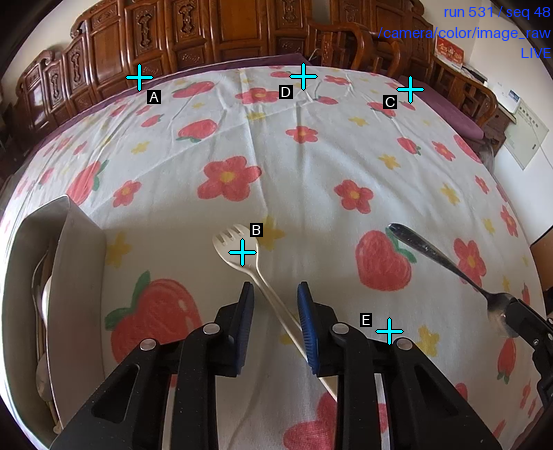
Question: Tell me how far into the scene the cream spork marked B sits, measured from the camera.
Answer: 0.14 m

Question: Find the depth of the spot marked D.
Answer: 0.32 m

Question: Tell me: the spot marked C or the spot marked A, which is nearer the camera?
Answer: The spot marked C

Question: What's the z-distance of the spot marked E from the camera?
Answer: 0.12 m

